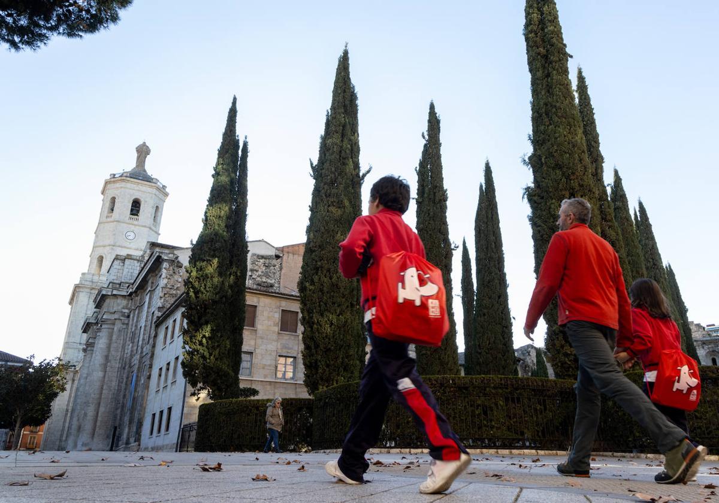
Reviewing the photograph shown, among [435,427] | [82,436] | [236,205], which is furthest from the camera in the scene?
[82,436]

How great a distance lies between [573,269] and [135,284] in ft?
146

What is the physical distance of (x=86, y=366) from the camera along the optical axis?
47594 mm

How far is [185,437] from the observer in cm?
2308

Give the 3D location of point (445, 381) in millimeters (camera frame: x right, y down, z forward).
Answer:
(1795, 2708, 10688)

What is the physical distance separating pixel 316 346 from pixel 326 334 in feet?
1.83

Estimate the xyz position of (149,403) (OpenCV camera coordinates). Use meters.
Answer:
(-13.67, 9.88, 33.31)

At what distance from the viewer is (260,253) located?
111 ft

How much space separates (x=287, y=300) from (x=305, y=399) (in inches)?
536

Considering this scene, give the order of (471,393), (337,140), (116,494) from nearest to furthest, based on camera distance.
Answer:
(116,494)
(471,393)
(337,140)

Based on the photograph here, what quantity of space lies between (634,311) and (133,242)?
74426mm

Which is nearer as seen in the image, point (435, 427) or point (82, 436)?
point (435, 427)

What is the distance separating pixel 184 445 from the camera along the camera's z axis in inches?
909

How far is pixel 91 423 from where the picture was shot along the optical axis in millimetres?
42375

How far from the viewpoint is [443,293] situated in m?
2.86

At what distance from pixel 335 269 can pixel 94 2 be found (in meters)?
13.8

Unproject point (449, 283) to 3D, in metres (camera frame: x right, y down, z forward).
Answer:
(4.18, 1.49, 23.73)

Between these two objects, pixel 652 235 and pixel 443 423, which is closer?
pixel 443 423

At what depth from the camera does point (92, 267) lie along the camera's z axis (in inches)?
2810

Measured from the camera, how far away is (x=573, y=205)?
4246 mm

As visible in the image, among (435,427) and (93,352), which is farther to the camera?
(93,352)

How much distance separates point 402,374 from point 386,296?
0.44 meters

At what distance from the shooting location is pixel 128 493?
2297 mm
